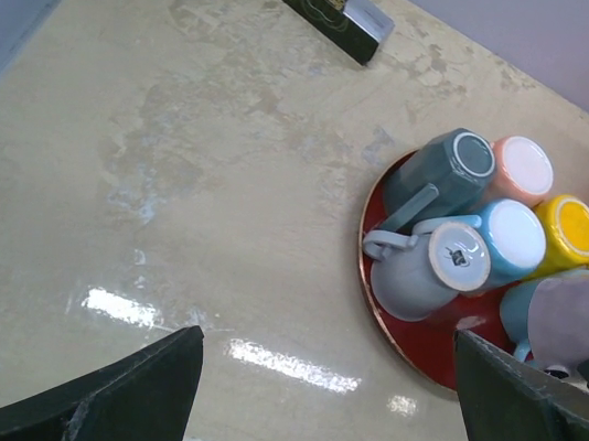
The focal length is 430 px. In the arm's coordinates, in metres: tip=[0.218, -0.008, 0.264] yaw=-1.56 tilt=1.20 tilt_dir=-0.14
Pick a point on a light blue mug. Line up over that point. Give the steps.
Light blue mug: at (511, 229)
Where the gripper would land: (232, 384)
Gap right in the picture ≈ 0.247 m
Gap up in the picture ≈ 0.148 m
Picture right, in the arm's axes = (cos(yaw), sin(yaw)) = (cos(-1.56), sin(-1.56)) = (0.011, -1.000)
Picture up, in the arm's axes = (-sin(yaw), cos(yaw)) = (1.000, 0.011)
Move = gap right × picture right + gap up × picture up = 0.247 × (0.011, -1.000) + 0.148 × (1.000, 0.011) = (0.151, -0.245) m
Target = tip + move = (0.218, -0.008) + (0.151, -0.245) = (0.369, -0.253) m
Distance to move = √(0.151² + (-0.245)²) = 0.288 m
Already lined up (within 0.02 m)? 0.288 ≥ 0.02, so no
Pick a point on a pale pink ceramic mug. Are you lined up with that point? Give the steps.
Pale pink ceramic mug: at (523, 180)
Where the gripper would land: (232, 384)
Gap right in the picture ≈ 0.271 m
Gap up in the picture ≈ 0.210 m
Picture right, in the arm's axes = (cos(yaw), sin(yaw)) = (cos(-1.56), sin(-1.56)) = (0.011, -1.000)
Picture up, in the arm's axes = (-sin(yaw), cos(yaw)) = (1.000, 0.011)
Move = gap right × picture right + gap up × picture up = 0.271 × (0.011, -1.000) + 0.210 × (1.000, 0.011) = (0.213, -0.269) m
Target = tip + move = (0.218, -0.008) + (0.213, -0.269) = (0.431, -0.277) m
Distance to move = √(0.213² + (-0.269)²) = 0.343 m
Lined up (within 0.02 m)? 0.343 ≥ 0.02, so no
